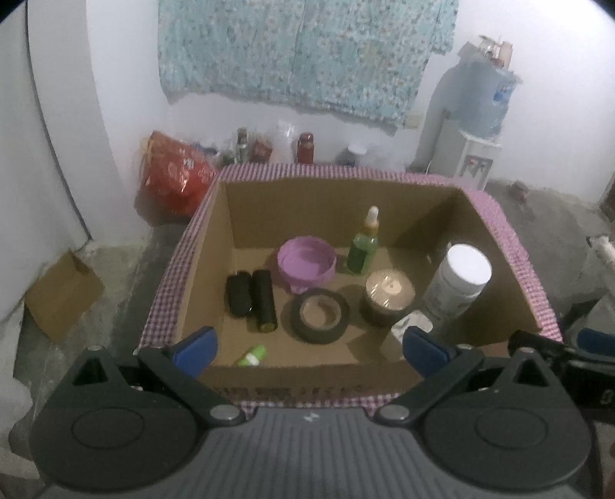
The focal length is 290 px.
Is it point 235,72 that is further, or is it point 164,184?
point 235,72

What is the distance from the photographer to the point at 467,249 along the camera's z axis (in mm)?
256

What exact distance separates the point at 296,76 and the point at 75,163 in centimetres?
104.6

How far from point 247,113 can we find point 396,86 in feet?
2.536

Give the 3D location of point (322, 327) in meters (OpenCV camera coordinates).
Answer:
(0.013, 0.068, 0.300)

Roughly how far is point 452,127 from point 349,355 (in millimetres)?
1443

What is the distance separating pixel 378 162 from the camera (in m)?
1.440

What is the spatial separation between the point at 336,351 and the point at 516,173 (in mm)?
2018

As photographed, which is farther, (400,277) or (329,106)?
(329,106)

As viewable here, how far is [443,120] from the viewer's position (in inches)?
52.18

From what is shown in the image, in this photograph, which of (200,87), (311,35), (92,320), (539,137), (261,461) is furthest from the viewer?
(539,137)

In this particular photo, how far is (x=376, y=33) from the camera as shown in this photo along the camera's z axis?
3.246 feet

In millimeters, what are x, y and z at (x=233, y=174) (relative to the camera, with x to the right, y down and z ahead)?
(-150, -175, 535)

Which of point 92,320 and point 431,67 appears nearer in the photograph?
point 92,320

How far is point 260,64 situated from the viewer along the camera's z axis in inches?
43.06

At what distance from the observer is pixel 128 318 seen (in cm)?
78.9

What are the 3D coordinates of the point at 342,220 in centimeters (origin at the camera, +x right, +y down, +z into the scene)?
(4.4, -5.8, 38.3)

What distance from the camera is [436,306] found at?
0.268 metres

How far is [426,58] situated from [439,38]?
141mm

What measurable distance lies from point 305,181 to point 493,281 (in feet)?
0.824

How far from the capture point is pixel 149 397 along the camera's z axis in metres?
0.060

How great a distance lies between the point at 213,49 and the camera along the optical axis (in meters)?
1.007

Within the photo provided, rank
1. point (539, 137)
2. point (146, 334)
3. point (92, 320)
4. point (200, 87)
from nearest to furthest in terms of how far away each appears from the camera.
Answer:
point (146, 334) → point (92, 320) → point (200, 87) → point (539, 137)
